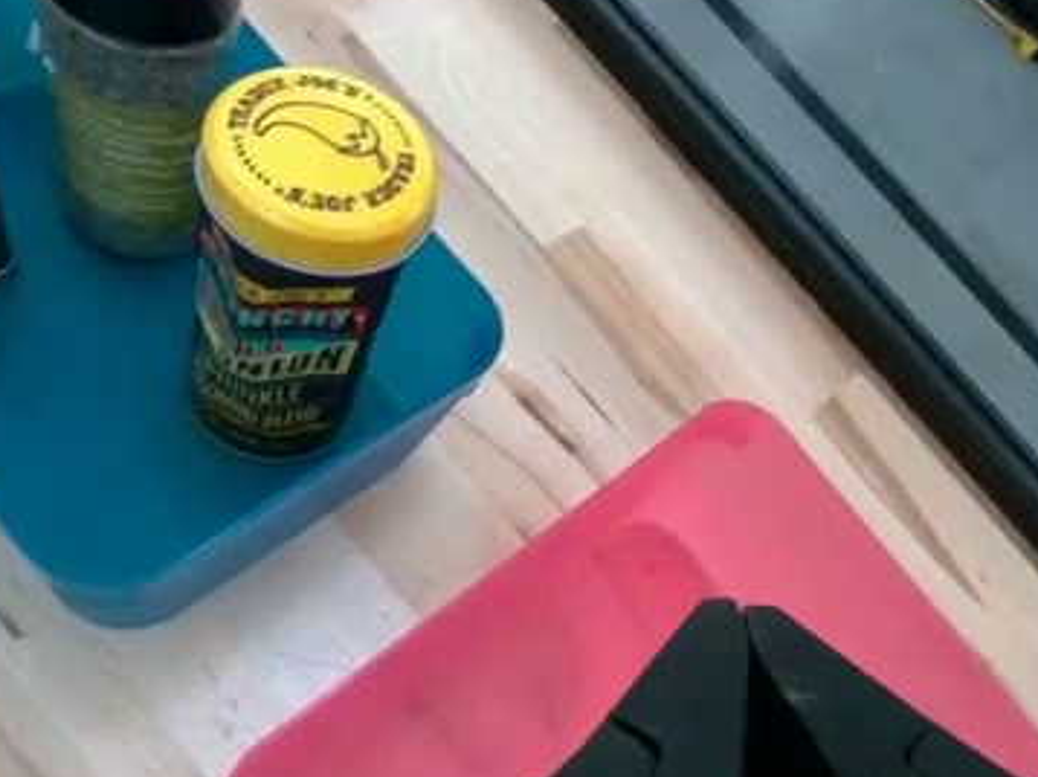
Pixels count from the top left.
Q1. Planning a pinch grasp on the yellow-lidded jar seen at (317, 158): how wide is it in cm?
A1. Best guess: 4.6 cm.

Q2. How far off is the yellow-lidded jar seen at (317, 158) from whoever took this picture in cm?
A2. The camera is 19.8 cm from the yellow-lidded jar seen at (317, 158).

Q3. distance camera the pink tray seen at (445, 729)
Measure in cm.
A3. I'd say 27.4 cm.

